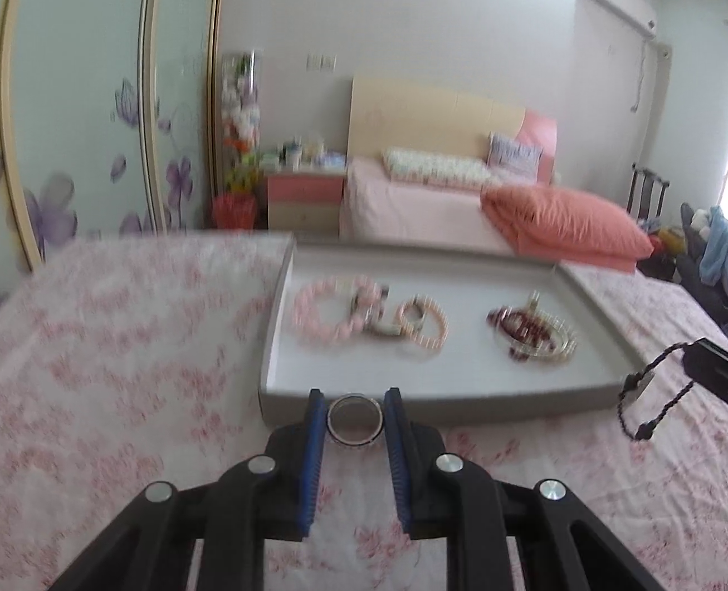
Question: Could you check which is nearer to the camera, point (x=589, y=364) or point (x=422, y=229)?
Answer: point (x=589, y=364)

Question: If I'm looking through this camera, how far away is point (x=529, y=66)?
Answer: 1.79m

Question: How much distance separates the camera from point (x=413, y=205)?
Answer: 1.48m

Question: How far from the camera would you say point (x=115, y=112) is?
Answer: 0.86m

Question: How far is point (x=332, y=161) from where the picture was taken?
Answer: 1.92m

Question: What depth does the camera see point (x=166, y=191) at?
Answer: 1.39m

